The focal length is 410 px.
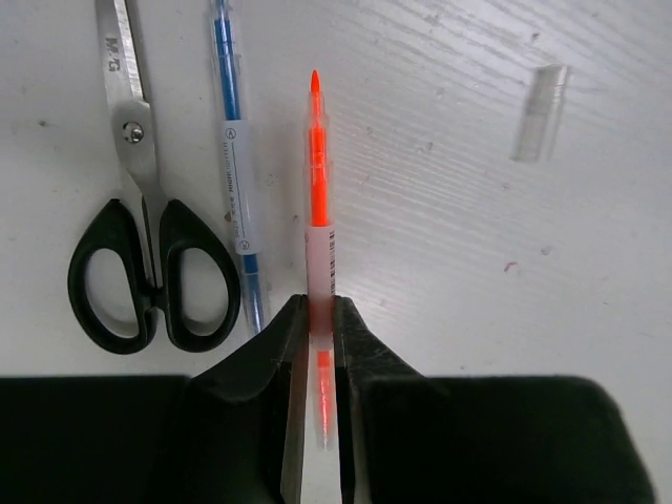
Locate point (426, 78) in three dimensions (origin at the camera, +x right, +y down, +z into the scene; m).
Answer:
(0.031, -0.063, 0.144)

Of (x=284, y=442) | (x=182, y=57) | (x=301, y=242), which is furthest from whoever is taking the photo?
(x=301, y=242)

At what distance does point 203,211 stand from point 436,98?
3.76 inches

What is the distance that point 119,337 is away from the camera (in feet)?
0.553

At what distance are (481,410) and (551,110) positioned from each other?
0.151 meters

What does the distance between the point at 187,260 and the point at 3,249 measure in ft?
0.229

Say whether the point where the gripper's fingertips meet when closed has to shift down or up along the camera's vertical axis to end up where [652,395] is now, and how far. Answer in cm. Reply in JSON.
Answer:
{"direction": "down", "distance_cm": 5.2}

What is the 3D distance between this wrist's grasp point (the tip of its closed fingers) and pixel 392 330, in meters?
0.045

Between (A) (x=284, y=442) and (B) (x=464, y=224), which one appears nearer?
(A) (x=284, y=442)

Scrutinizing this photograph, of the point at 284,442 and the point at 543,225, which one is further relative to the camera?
the point at 543,225

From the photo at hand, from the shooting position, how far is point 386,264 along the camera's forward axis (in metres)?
0.169

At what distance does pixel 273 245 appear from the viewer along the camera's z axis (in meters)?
0.163

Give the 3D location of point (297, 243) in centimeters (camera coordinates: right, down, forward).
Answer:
(-1.6, -0.6, 16.3)

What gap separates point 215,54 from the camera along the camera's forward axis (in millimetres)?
135

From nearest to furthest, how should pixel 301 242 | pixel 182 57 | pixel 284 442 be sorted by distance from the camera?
1. pixel 284 442
2. pixel 182 57
3. pixel 301 242

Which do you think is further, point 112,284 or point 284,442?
point 112,284

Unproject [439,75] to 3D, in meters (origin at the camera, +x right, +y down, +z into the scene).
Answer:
(0.035, -0.064, 0.143)

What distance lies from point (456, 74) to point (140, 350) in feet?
0.530

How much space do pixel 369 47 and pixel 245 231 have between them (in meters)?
0.078

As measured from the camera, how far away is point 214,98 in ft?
0.465

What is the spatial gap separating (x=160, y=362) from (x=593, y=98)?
20.3 cm

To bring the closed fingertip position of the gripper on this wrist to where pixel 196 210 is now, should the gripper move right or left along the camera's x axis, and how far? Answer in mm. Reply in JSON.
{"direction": "left", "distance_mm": 48}

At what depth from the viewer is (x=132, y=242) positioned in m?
0.153

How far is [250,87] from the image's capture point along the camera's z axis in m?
0.141

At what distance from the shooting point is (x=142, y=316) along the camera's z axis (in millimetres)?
162

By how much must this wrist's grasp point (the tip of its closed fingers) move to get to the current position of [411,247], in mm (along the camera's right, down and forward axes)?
(35, -21, 17)

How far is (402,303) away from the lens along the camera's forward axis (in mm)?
176
